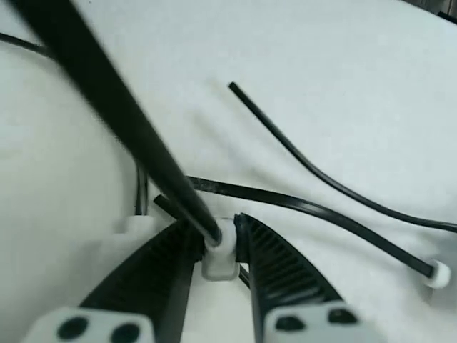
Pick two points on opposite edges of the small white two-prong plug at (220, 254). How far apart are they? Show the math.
Physical span ≈ 2.5 cm
Edges: (220, 217), (220, 281)
Apparent span = 281 - 217 = 64 px
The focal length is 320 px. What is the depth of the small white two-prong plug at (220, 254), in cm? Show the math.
Depth = focal length * physical span / apparent span = 320 * 2.5 / 64 = 12.5 cm
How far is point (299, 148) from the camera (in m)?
0.156
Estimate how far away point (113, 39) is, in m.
0.156
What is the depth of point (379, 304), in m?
0.145
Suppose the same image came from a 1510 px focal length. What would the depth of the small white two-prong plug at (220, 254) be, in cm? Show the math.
Depth = focal length * physical span / apparent span = 1510 * 2.5 / 64 = 59.0 cm
